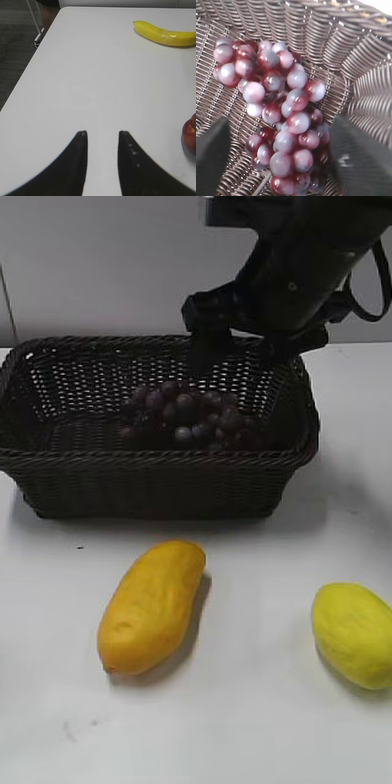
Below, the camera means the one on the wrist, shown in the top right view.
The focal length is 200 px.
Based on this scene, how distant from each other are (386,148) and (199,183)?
7.9 centimetres

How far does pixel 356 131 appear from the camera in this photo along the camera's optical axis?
0.098 meters

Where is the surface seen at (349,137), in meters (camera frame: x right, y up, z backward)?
(0.027, -0.019, -0.102)

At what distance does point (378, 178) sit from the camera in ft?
0.251

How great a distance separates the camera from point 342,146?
0.112 m

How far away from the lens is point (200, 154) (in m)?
0.086

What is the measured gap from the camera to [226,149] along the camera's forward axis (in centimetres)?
12.2

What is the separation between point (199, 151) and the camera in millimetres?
85

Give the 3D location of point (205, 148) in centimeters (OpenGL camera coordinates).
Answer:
(-4.0, -2.3, -9.1)

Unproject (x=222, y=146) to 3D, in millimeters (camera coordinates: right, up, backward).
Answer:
(-40, -27, -111)

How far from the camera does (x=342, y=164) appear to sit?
0.381 ft

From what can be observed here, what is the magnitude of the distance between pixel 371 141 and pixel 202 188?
0.077 m

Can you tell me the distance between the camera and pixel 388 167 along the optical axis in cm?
7.1

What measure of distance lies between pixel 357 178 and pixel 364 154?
16 mm

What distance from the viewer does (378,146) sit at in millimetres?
86

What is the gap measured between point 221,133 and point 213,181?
0.024m
